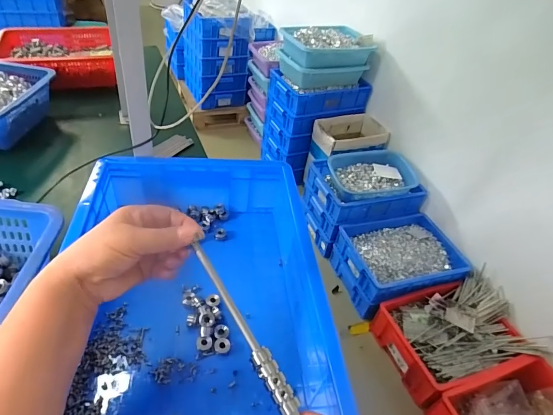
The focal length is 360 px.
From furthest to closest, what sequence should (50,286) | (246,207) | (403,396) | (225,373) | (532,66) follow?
(532,66) > (403,396) > (246,207) > (225,373) > (50,286)

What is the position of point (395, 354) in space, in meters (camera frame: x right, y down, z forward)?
(0.408, 0.511, 1.297)

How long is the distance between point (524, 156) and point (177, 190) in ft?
4.86

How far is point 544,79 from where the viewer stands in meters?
1.36

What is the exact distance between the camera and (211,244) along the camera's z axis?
57.8 cm

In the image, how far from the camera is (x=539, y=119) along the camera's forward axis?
1412 millimetres

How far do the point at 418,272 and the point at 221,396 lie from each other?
47.44 inches

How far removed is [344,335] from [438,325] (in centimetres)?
31.8

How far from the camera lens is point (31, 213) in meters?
0.45

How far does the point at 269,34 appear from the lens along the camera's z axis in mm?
2702

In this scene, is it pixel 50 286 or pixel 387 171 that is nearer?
pixel 50 286

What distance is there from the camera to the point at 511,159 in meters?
1.59

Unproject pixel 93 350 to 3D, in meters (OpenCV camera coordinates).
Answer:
(-0.221, 0.173, 0.417)

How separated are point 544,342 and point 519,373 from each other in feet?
0.59

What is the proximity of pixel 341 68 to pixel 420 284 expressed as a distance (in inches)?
39.37

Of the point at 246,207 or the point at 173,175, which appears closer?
the point at 173,175

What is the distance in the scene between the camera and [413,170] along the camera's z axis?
1.62 meters

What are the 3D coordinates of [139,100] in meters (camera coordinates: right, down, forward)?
(-0.202, -0.157, 0.514)

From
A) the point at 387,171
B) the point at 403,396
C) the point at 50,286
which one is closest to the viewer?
the point at 50,286

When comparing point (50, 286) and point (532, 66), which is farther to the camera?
point (532, 66)

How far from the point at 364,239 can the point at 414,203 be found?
0.35 metres

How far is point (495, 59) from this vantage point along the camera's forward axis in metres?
1.53

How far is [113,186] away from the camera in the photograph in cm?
56.3
